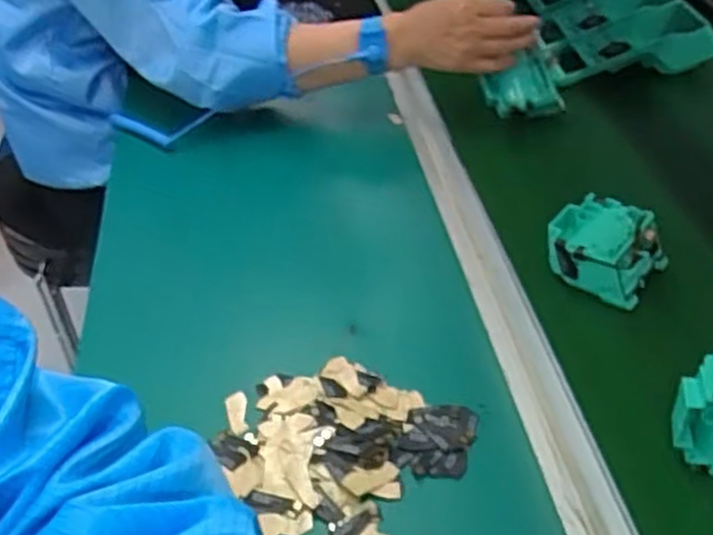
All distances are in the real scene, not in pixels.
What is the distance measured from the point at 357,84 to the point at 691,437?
1.710ft

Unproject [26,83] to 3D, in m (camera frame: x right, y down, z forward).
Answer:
(-0.385, -0.214, 0.941)

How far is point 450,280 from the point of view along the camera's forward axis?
0.645 meters

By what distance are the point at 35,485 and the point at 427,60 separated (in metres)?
0.613

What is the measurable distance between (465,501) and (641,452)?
0.127 meters

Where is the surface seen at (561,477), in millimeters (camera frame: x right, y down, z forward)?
(125, 127, 478)

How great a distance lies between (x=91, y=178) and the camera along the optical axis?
0.996 meters

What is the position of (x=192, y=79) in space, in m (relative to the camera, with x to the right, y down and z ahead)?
(-0.160, -0.184, 0.789)

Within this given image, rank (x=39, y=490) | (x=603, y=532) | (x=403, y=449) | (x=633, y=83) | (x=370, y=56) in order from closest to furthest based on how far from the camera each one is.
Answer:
(x=39, y=490)
(x=603, y=532)
(x=403, y=449)
(x=370, y=56)
(x=633, y=83)

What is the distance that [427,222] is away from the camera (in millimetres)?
695

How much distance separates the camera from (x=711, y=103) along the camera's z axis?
860mm

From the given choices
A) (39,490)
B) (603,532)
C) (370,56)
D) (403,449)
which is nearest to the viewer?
(39,490)

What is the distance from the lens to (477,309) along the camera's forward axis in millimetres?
605

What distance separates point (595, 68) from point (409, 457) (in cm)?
57.1

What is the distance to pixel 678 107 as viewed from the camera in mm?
862

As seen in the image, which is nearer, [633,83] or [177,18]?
[177,18]

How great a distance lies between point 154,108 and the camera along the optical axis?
2.747 ft

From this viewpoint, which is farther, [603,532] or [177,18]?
[177,18]

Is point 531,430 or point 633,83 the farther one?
point 633,83

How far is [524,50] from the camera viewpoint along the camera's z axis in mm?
796

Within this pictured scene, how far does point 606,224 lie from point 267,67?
0.352m

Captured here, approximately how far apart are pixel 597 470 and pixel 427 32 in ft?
1.520

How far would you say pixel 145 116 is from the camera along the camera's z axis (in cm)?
83.9
